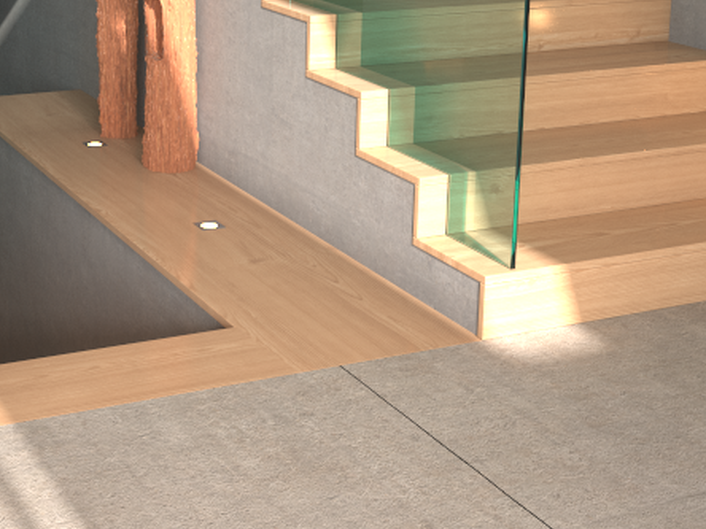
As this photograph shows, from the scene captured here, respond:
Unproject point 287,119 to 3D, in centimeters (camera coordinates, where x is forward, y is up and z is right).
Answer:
(453, 46, -21)

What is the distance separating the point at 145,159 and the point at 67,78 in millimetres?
1549

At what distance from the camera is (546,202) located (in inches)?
162

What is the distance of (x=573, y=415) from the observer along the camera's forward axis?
3333 millimetres

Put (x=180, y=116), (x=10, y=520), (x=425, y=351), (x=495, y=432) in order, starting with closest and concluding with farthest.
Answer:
1. (x=10, y=520)
2. (x=495, y=432)
3. (x=425, y=351)
4. (x=180, y=116)

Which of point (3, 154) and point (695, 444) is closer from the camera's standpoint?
point (695, 444)

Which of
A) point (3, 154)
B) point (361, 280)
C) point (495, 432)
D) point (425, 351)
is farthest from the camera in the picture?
point (3, 154)

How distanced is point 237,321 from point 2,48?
13.8 feet

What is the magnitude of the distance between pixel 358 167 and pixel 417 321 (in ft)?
1.88

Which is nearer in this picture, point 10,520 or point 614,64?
point 10,520

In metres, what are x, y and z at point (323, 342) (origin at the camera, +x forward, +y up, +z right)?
(3.66, -0.19, -0.08)

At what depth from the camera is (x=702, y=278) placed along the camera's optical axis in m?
4.04

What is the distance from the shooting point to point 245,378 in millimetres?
3421

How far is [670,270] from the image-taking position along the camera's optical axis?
397 cm

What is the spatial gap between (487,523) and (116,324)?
2017 millimetres

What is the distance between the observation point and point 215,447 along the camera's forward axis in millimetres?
3082

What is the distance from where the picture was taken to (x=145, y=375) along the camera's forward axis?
3.41 m

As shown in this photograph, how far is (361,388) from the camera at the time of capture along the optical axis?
11.2 ft

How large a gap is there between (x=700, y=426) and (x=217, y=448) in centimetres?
108

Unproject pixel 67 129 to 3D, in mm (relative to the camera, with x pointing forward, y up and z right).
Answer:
(5615, 539, -1154)

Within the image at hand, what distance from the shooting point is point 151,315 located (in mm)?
4274

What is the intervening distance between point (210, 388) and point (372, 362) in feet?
1.41

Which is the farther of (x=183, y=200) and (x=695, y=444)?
(x=183, y=200)
